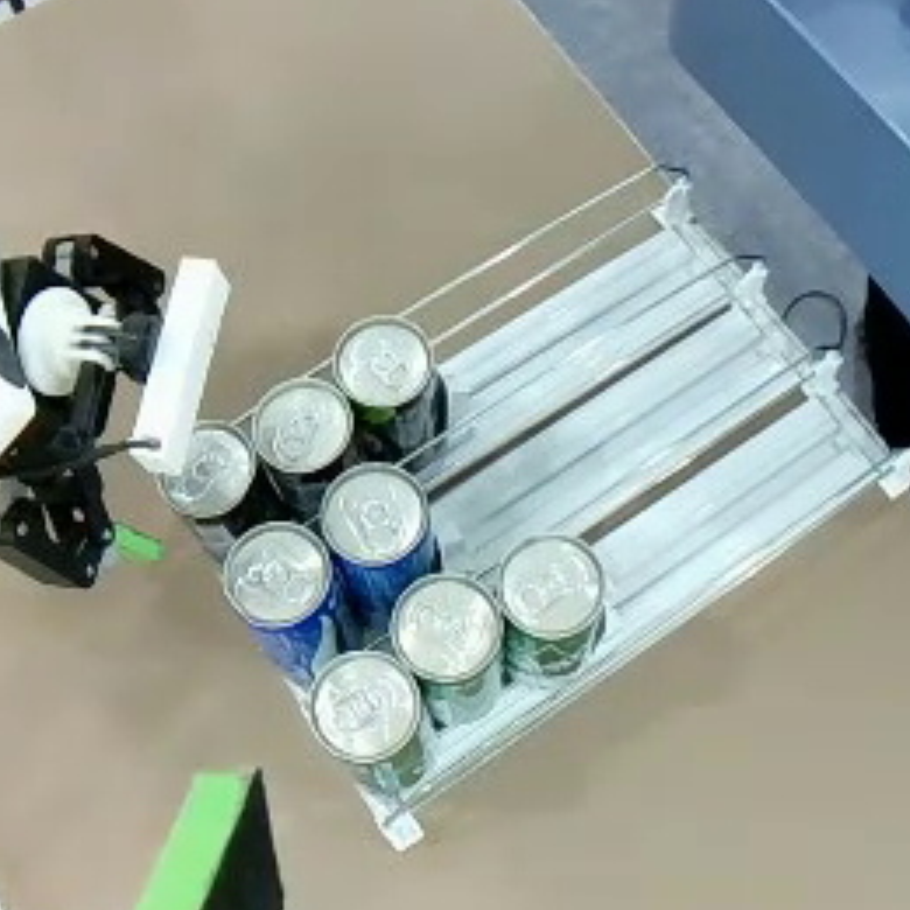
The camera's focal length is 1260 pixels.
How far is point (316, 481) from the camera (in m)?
0.632
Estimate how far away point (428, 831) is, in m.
0.674
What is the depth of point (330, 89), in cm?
84.8
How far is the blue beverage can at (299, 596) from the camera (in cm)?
59.3
